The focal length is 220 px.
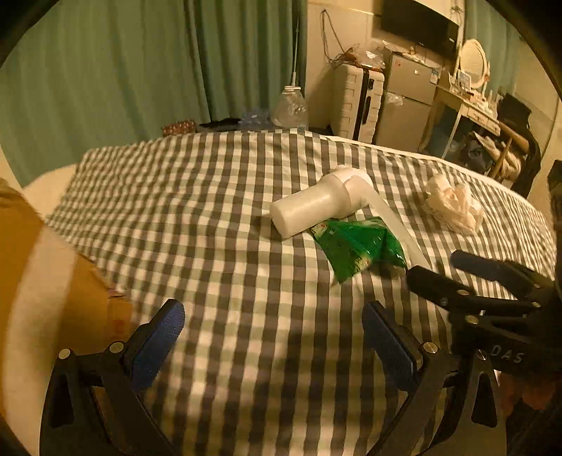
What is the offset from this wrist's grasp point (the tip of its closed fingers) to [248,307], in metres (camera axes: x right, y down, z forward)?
(-0.017, 0.014, 0.021)

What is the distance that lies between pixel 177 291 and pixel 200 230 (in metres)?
0.058

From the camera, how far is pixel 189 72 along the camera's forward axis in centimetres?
124.2

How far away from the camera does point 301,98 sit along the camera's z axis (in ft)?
3.624

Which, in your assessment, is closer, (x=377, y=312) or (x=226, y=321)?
(x=377, y=312)

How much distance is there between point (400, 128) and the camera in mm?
1189

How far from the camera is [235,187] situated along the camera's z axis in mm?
208

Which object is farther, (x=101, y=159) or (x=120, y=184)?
(x=101, y=159)

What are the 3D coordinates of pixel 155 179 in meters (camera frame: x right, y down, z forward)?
(-0.139, -0.071, 0.223)

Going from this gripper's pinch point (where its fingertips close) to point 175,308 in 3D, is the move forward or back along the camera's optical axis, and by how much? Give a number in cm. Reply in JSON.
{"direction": "back", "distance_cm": 3.5}

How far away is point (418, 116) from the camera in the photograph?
108.3 cm

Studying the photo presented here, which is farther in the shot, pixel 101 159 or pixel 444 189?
pixel 101 159

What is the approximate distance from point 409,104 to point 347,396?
162.9 centimetres

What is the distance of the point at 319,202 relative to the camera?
169 mm

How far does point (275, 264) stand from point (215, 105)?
6.205ft

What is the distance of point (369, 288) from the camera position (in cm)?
15.5

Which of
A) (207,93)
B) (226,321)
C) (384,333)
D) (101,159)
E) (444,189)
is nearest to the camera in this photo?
(384,333)

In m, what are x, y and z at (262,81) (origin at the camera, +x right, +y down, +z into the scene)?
(-0.078, -1.279, 1.408)

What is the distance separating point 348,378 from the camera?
12.0 cm

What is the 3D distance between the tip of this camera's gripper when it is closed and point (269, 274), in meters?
0.035

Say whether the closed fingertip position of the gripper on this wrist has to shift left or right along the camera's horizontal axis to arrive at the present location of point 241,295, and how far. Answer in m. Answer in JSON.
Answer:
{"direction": "left", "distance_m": 0.023}

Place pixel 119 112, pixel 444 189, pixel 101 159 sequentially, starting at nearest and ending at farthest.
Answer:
1. pixel 444 189
2. pixel 101 159
3. pixel 119 112

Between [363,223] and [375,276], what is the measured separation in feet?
0.145

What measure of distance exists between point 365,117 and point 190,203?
143.1 centimetres

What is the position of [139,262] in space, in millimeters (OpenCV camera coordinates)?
(-122, 21, 171)

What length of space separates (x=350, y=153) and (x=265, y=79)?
1.664 meters

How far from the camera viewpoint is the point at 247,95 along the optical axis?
1.511 m
